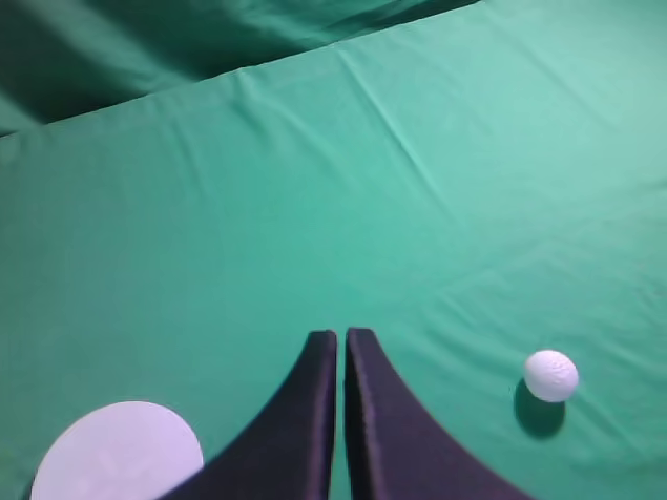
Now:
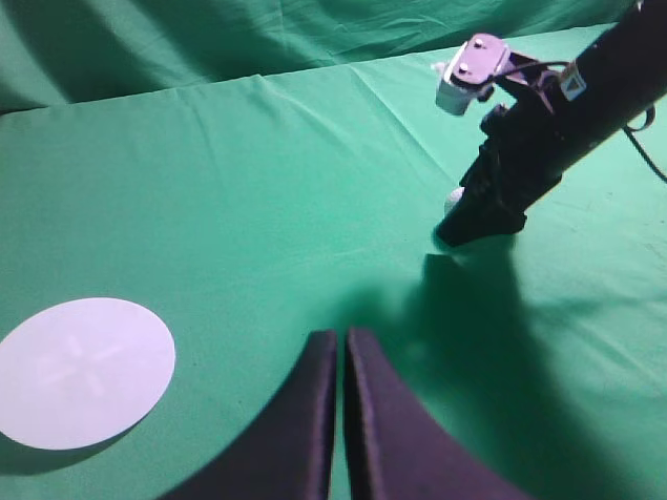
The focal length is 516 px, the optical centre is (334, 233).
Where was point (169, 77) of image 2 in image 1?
[143, 81]
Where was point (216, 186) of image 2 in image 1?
[211, 236]
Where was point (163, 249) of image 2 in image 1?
[169, 324]
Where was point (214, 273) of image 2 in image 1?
[224, 352]
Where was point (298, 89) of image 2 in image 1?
[282, 88]
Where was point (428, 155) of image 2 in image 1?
[423, 178]
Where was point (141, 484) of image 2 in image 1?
out of view
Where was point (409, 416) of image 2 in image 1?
on the gripper
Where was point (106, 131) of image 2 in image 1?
[84, 165]
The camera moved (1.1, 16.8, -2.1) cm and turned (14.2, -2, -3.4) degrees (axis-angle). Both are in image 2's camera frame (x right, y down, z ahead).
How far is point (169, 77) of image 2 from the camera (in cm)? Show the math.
Match in image 1: (143, 81)
Lens distortion: small
With the camera's turn undone = (143, 81) rotated by (-14.2, 2, 3.4) degrees = (176, 204)
Disparity in y = 204 - 77 = 127 px
Pixels from centre = 204 - 233 = -29 px
Depth = (focal length * move down - pixels from centre * move ahead) / disparity = (516 * 16.8 - (-29) * (-2.1)) / 127 = (8668.8 - 60.9) / 127 = 8607.9 / 127 = 67.8 cm
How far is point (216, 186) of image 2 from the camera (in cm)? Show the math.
Match in image 1: (211, 236)
Lens distortion: small
With the camera's turn undone = (211, 236) rotated by (-14.2, 2, 3.4) degrees = (223, 359)
Disparity in y = 359 - 186 = 173 px
Pixels from centre = 359 - 233 = 126 px
Depth = (focal length * move down - pixels from centre * move ahead) / disparity = (516 * 16.8 - 126 * (-2.1)) / 173 = (8668.8 - (-264.6)) / 173 = 8933.4 / 173 = 51.6 cm
